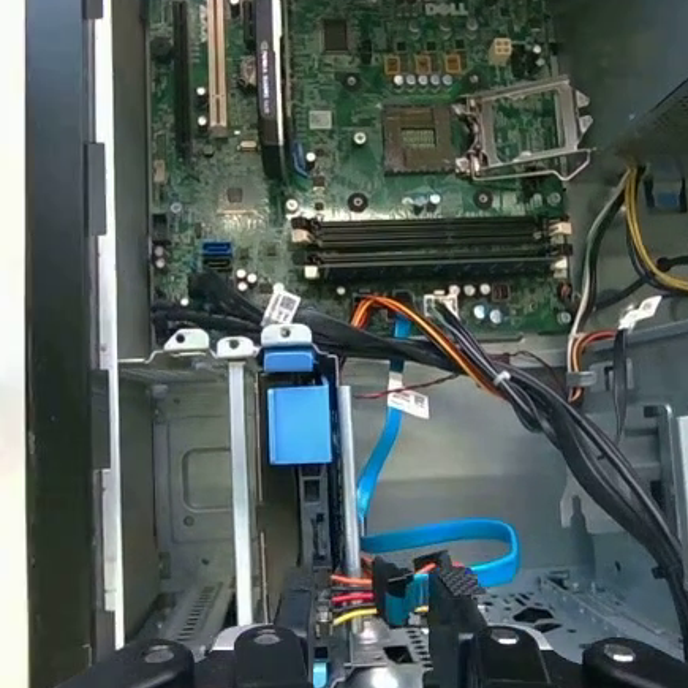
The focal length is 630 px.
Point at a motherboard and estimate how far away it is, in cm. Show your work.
Location: (355, 120)
Endpoints: (152, 152), (560, 152)
Span in the image = 560 - 152 = 408 px
Physical span ~ 23.5 cm
Depth = focal length * physical span / span in the image = 630 * 23.5 / 408 = 36.3 cm
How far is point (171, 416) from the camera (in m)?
0.365
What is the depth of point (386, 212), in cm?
37.0
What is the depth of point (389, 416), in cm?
30.9
